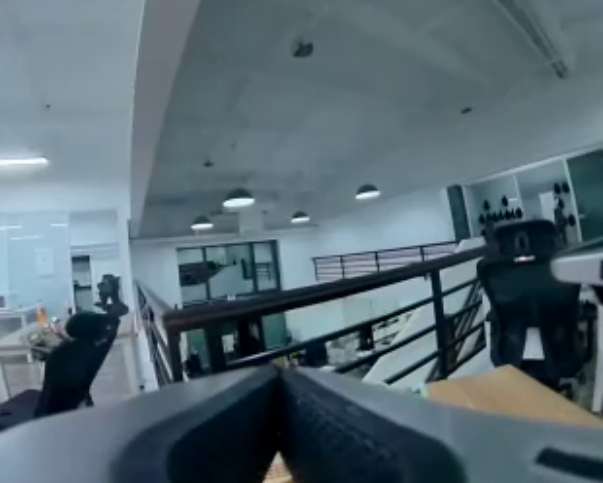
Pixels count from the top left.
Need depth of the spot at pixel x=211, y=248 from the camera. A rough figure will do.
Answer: The spot at pixel x=211, y=248 sits 674 cm from the camera.
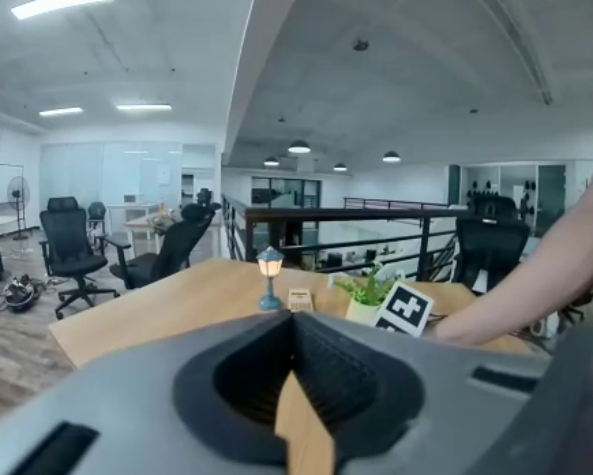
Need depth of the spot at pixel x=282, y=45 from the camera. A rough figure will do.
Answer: The spot at pixel x=282, y=45 sits 237 cm from the camera.
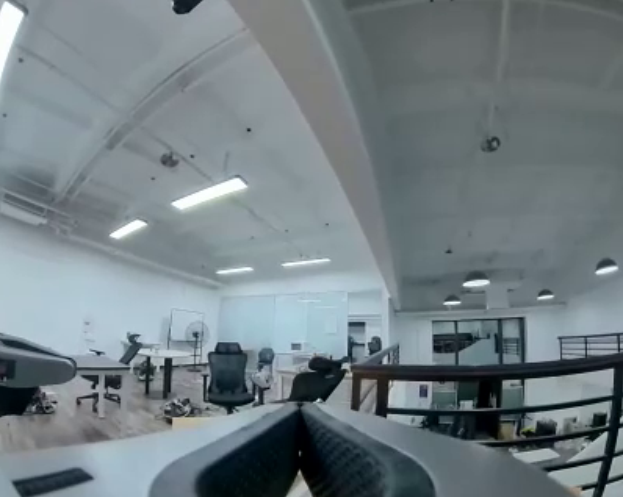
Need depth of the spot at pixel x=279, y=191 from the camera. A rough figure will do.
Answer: The spot at pixel x=279, y=191 sits 409 cm from the camera.
